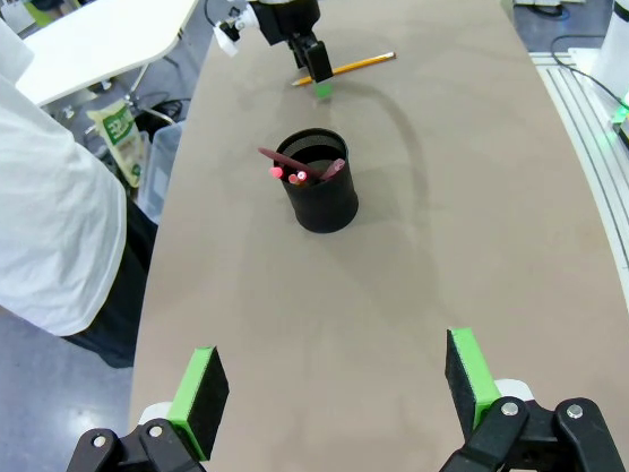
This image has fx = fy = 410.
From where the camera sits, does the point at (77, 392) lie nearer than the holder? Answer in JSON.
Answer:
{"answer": false}
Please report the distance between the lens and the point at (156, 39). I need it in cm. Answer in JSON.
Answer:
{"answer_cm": 85.5}
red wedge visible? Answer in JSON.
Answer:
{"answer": false}
